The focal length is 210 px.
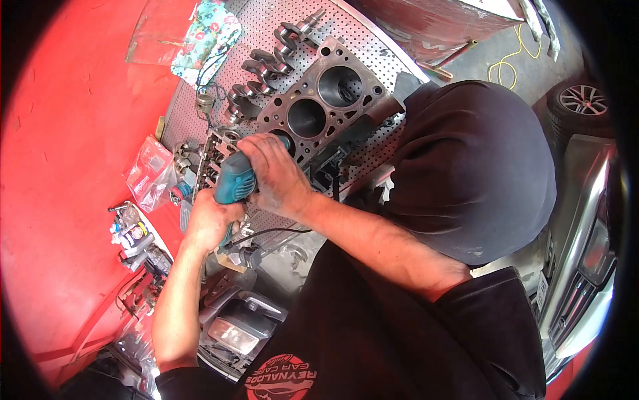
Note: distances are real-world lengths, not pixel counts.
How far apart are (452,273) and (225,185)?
303 mm

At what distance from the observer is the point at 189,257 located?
242 mm

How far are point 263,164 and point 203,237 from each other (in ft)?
0.429

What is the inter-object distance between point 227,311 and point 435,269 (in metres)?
1.662

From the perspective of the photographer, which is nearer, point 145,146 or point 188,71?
point 188,71

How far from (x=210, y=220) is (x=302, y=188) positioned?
0.480 ft

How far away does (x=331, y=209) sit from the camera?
294mm

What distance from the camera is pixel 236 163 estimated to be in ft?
0.815

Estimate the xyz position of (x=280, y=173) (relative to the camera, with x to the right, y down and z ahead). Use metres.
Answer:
(-0.045, -0.047, 0.286)

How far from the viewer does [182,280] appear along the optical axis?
23.3 centimetres

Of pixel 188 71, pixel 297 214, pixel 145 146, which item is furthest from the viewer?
pixel 145 146

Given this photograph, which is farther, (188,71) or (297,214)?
(188,71)

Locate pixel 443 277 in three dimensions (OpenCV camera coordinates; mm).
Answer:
(146, 79, 184)

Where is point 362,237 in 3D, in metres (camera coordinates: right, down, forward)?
(0.065, 0.041, 0.263)

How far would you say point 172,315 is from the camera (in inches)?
8.53

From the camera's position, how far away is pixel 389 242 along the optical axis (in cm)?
23.7

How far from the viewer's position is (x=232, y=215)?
268 millimetres

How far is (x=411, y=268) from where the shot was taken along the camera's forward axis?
0.694 ft

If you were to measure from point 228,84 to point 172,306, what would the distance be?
0.679 m

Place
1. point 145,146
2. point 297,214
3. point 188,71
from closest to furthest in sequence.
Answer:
point 297,214 → point 188,71 → point 145,146

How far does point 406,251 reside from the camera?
22.1cm

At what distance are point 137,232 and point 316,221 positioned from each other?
99.0cm
